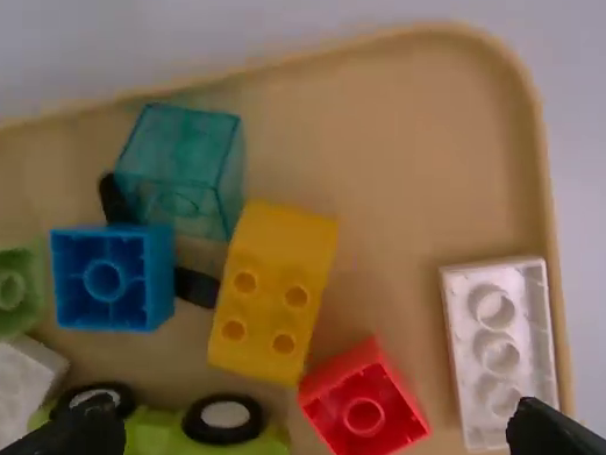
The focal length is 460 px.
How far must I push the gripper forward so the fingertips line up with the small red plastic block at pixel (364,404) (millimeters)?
42

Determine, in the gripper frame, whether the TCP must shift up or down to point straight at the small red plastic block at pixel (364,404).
down

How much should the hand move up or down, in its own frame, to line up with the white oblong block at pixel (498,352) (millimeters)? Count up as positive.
-23

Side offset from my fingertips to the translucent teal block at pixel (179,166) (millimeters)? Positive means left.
+40

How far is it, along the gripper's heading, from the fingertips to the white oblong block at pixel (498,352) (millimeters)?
52

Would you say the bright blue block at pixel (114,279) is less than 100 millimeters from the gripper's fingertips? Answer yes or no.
Yes.

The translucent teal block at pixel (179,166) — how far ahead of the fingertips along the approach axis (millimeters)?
65

